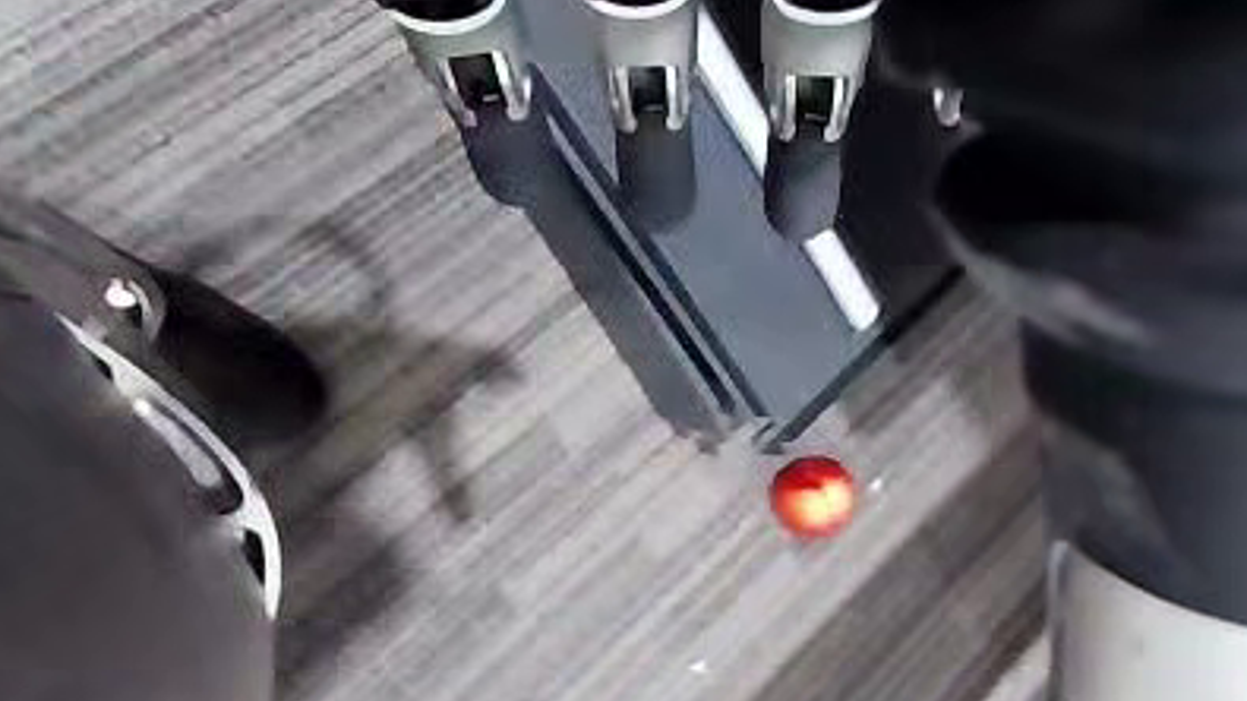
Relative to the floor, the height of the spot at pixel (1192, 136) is 585 millimeters.
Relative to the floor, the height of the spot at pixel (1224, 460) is 578 millimeters.
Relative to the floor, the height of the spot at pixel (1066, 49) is 580 millimeters.
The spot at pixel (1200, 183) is 584 millimeters above the floor.
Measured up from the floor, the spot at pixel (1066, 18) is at 581 millimeters.
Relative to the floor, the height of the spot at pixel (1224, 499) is 577 millimeters.
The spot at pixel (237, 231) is 0 millimeters above the floor.
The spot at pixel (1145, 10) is 585 millimeters above the floor.
